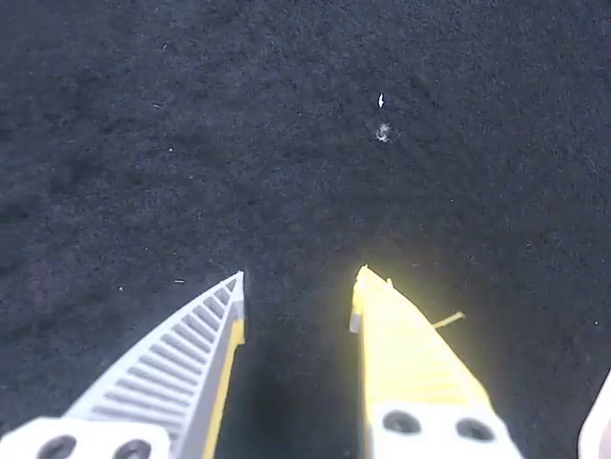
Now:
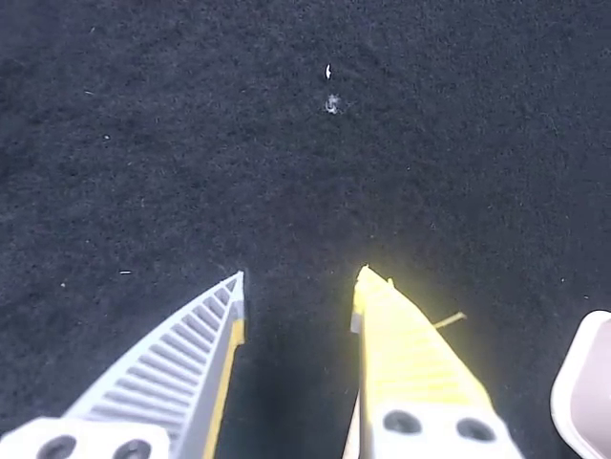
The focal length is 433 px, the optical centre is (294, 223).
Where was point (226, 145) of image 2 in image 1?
[281, 166]
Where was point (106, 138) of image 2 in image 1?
[170, 150]
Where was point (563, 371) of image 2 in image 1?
[591, 414]
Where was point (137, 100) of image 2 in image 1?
[202, 117]
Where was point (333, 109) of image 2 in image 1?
[384, 137]
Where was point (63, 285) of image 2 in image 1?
[121, 289]
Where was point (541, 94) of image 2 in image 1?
[583, 136]
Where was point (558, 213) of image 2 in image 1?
[595, 256]
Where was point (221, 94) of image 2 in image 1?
[279, 116]
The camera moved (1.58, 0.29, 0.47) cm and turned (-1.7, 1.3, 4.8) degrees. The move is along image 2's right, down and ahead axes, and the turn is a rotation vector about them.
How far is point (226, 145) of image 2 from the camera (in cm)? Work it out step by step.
In image 1: (281, 166)
Lens distortion: small
With the camera's turn undone = (281, 166) rotated by (1.7, -1.3, -4.8) degrees = (266, 155)
Disparity in x = 266 - 226 = 40 px
Pixels from centre = 266 - 294 = -28 px
Depth = (focal length · move right - pixels from centre · move ahead) / disparity = (433 · 1.58 - (-28) · 0.47) / 40 = (684.14 - (-13.16)) / 40 = 697.3 / 40 = 17.4 cm
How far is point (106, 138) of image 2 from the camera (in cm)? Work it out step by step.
In image 1: (170, 150)
Lens distortion: small
With the camera's turn undone = (170, 150) rotated by (1.7, -1.3, -4.8) degrees = (152, 147)
Disparity in x = 152 - 106 = 46 px
Pixels from centre = 152 - 294 = -142 px
Depth = (focal length · move right - pixels from centre · move ahead) / disparity = (433 · 1.58 - (-142) · 0.47) / 46 = (684.14 - (-66.74)) / 46 = 750.88 / 46 = 16.3 cm
